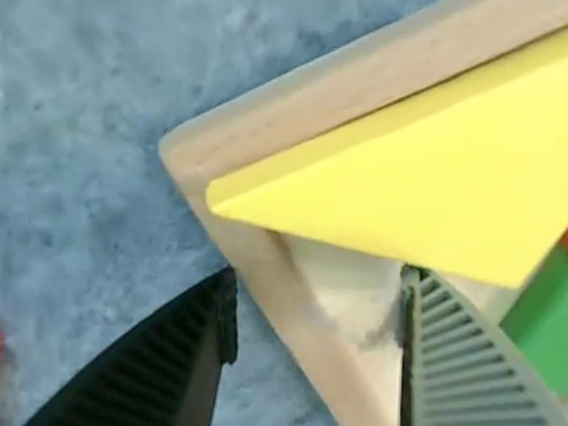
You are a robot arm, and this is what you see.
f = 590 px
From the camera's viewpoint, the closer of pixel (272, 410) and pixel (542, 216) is pixel (542, 216).
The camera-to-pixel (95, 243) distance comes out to 4.9 inches.
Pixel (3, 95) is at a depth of 4.2 inches.
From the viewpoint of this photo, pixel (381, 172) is 4.1 inches away.
